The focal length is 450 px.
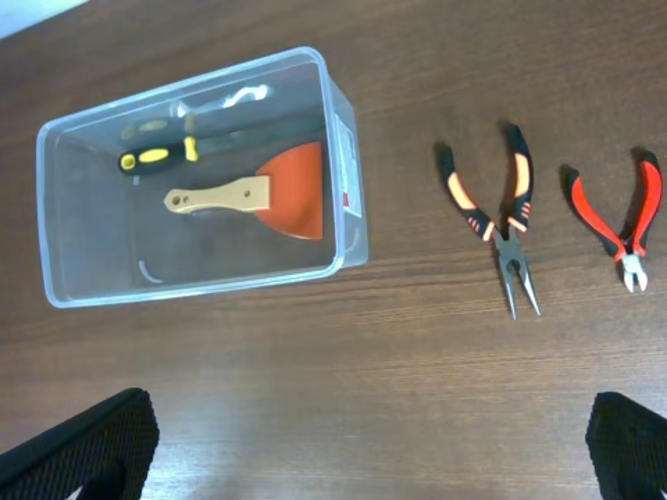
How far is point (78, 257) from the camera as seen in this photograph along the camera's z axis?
1.588 ft

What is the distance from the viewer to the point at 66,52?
61.1 cm

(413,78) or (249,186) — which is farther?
(249,186)

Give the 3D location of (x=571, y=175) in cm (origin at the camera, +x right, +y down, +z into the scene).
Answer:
(20.0, -6.2, 36.1)

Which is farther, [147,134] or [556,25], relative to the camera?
[147,134]

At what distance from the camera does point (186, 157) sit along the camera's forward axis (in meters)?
0.509

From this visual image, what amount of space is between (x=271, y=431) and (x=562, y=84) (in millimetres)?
432

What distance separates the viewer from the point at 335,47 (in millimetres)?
461

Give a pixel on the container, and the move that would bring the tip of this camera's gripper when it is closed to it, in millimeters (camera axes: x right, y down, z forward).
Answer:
(97,284), offset (-257, 2, 405)

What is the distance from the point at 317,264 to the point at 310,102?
15.9 centimetres

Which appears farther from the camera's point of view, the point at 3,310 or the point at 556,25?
the point at 3,310

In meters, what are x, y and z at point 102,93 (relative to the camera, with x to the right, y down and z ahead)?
(-0.286, -0.195, 0.583)

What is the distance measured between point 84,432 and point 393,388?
0.372 meters

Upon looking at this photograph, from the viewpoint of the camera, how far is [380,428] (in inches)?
16.72

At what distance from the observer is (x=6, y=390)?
62.3 centimetres

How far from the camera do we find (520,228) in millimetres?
371

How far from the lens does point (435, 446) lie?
40.3 cm

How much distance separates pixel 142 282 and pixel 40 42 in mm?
366
